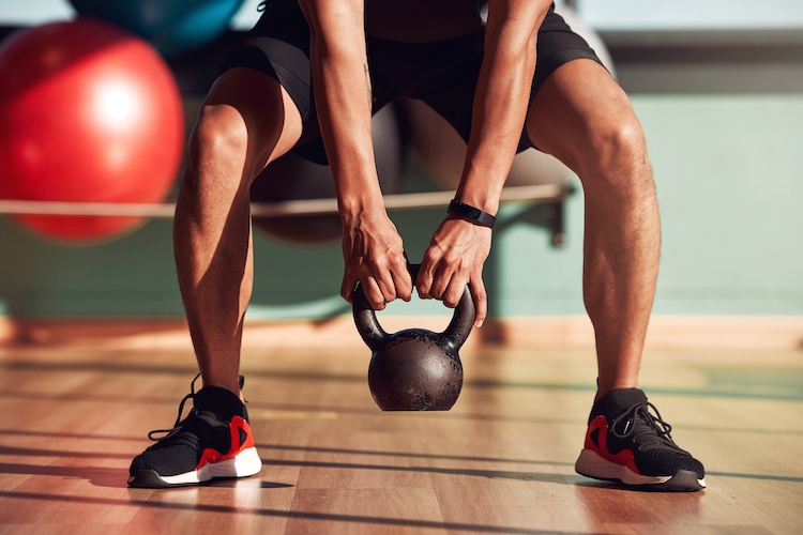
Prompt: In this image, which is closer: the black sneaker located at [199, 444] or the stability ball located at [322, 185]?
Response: It's the black sneaker.

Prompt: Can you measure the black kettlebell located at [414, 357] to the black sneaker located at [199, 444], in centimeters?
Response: 46.7 centimeters

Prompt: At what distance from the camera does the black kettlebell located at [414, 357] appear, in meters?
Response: Looks like 1.778 meters.

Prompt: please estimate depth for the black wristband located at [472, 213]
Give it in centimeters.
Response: The camera is 188.9 centimeters from the black wristband located at [472, 213].

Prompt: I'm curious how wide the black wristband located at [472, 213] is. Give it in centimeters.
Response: roughly 2.0 centimeters

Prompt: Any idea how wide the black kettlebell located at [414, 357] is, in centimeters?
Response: Best guess: 22.1 centimeters.

